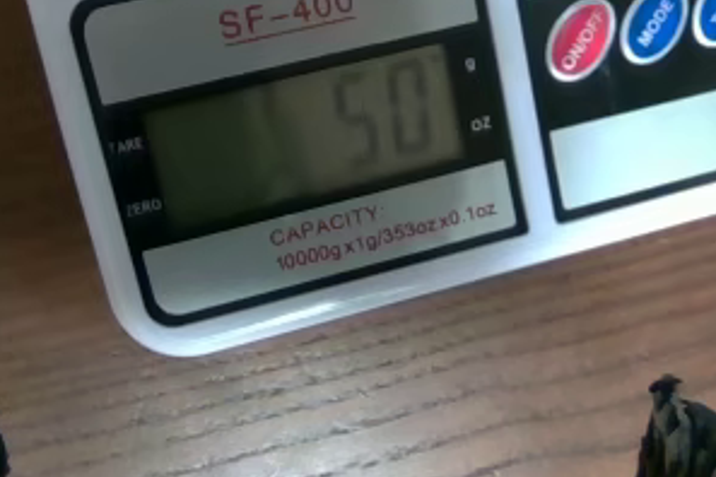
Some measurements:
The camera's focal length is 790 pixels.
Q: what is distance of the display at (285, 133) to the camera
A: Roughly 13.1 cm.
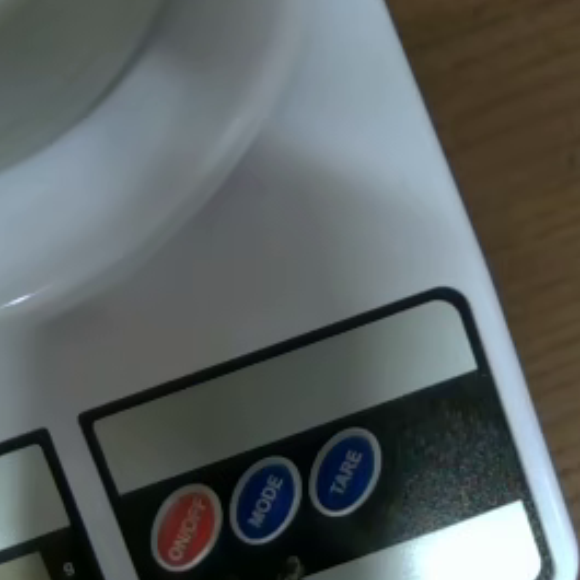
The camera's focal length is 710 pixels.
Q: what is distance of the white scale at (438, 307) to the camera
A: Roughly 12.0 cm.
